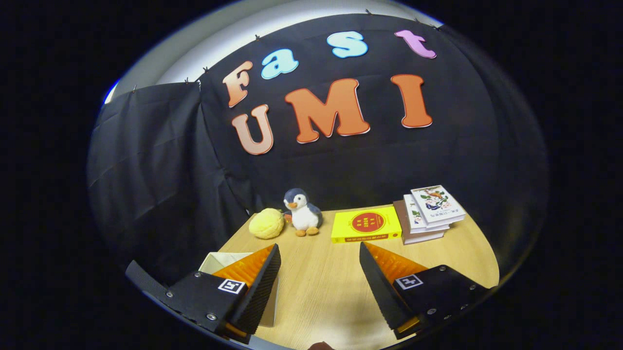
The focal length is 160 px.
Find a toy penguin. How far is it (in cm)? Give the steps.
Position in the image: (302, 212)
Endpoints: (291, 216), (316, 206)
Apparent size = sqrt((316 - 291)^2 + (216 - 206)^2) = 27 px
True size ≈ 11.5 cm
Distance from the camera = focal length * true size / apparent size = 160 * 11.5 / 27 = 68.1 cm
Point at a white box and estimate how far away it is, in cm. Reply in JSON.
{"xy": [221, 262], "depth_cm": 37.8}
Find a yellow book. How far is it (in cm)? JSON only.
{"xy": [366, 225], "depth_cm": 56.2}
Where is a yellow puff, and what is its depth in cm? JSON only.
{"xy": [266, 223], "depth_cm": 65.1}
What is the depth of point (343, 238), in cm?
53.6
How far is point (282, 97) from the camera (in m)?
0.72
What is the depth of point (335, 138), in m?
0.74
